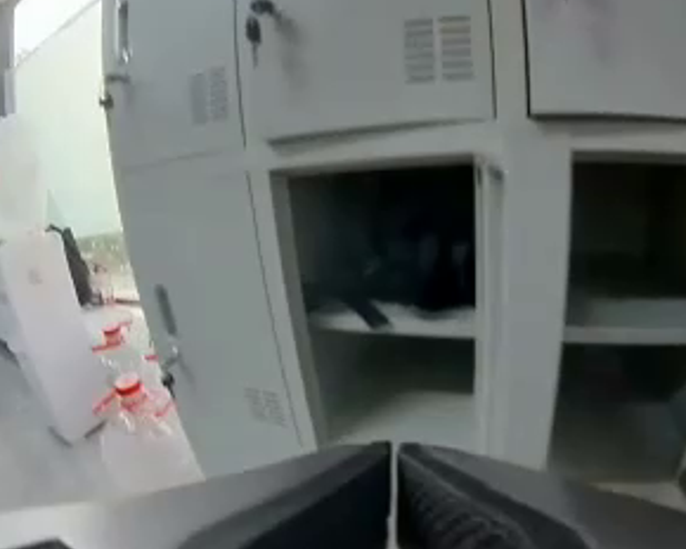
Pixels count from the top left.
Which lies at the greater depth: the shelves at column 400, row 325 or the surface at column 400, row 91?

Of the pair the shelves at column 400, row 325 and the surface at column 400, row 91, the one farther out is the shelves at column 400, row 325.

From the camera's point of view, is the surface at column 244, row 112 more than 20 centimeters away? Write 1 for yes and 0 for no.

1

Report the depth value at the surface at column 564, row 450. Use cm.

The camera depth at the surface at column 564, row 450 is 45.4 centimeters.

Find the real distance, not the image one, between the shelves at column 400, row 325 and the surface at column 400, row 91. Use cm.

From the shelves at column 400, row 325 to the surface at column 400, row 91 it is 25.8 centimeters.

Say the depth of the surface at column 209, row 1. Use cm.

The image puts the surface at column 209, row 1 at a depth of 38.1 centimeters.

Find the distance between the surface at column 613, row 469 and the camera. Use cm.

In camera coordinates, the surface at column 613, row 469 has a depth of 39.6 centimeters.

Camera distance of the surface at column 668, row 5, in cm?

The image puts the surface at column 668, row 5 at a depth of 19.3 centimeters.

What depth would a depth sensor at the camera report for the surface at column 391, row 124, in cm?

Measured from the camera, the surface at column 391, row 124 is 34.0 centimeters away.

